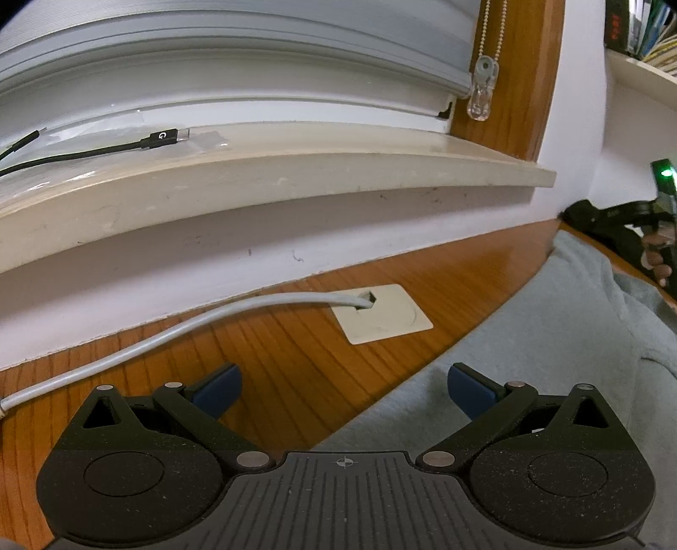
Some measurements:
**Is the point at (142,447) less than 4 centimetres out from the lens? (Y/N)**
N

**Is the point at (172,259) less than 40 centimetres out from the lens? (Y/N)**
Y

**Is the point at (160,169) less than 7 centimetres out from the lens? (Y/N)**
N

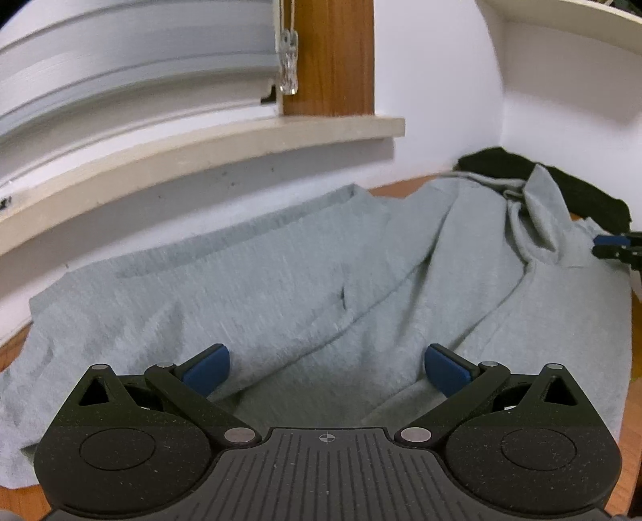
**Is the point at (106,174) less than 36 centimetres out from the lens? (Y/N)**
Y

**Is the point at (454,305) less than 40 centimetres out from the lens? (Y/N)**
Y

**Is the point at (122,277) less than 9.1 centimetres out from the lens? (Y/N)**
N

